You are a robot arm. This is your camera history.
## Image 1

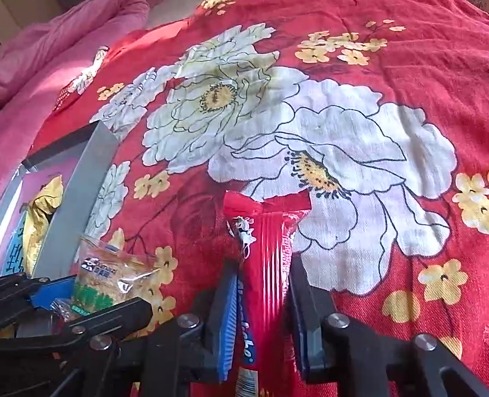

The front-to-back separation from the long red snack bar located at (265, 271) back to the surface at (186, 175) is 93 mm.
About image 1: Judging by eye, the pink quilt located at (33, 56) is 594 mm from the camera.
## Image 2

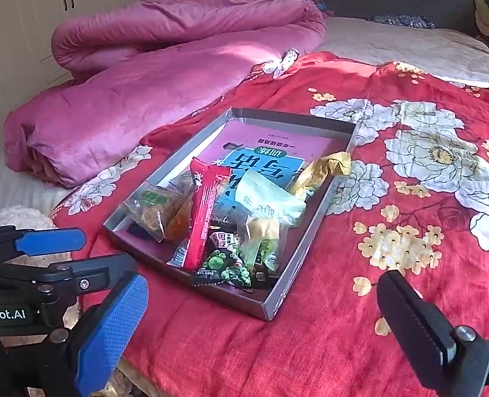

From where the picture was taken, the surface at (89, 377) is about 65 mm away.
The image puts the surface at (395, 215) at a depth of 279 mm.
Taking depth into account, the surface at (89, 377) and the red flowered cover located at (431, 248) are 289 mm apart.
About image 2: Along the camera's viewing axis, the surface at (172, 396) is 234 mm out.
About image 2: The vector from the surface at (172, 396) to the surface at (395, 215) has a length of 303 mm.
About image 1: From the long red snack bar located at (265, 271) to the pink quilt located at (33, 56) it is 911 mm.
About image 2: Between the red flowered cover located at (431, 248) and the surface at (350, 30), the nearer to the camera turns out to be the red flowered cover located at (431, 248).
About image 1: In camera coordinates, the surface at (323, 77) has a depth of 192 mm.
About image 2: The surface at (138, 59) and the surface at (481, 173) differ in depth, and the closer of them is the surface at (481, 173).
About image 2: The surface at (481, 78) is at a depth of 595 mm.
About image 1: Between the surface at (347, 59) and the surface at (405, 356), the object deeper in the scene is the surface at (347, 59).
